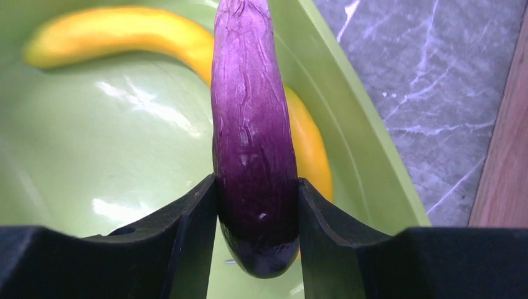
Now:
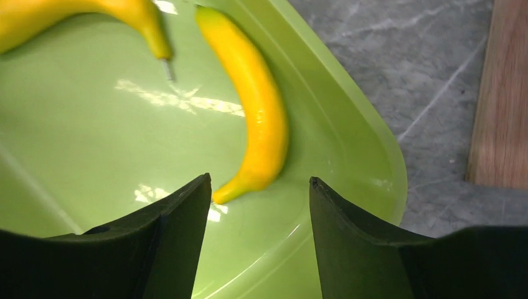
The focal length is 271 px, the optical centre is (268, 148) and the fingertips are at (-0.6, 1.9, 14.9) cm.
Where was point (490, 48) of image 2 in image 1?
[488, 167]
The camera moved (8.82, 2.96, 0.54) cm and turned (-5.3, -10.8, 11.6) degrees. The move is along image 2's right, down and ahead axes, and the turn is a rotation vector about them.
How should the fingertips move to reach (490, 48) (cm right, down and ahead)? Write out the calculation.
In image 1: (488, 167)
Lens distortion: small
With the camera's turn undone = (488, 167) rotated by (5.3, 10.8, -11.6) degrees = (587, 83)
Shift in x = 587 - 490 = 97 px
Pixels from centre = 587 - 268 = 319 px
Depth = (focal length * move right - pixels from centre * move ahead) / shift = (271 * 8.82 - 319 * 0.54) / 97 = (2390.22 - 172.26) / 97 = 2217.96 / 97 = 22.9 cm
Right of the camera: about 19.0 cm
Down from the camera: about -8.6 cm
Offset = (right, down, depth) - fingertips = (19.0, -8.6, 22.9) - (-0.6, 1.9, 14.9) = (19.6, -10.5, 8.0) cm
Would closing now pinch that exact spot? no
